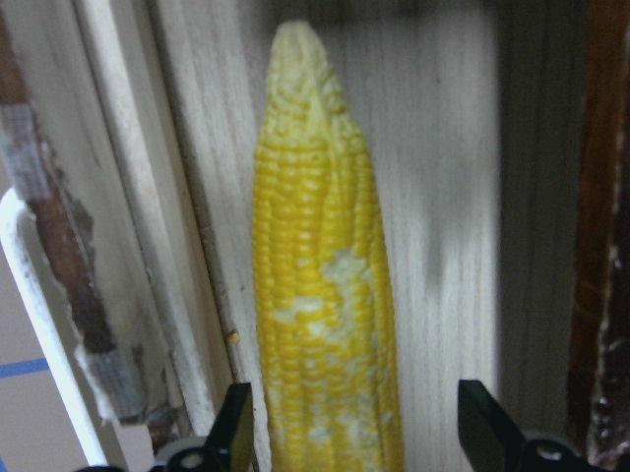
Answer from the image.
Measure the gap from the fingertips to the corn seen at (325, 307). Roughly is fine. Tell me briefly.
The Euclidean distance from the gripper fingertips to the corn seen at (325, 307) is 6 cm.
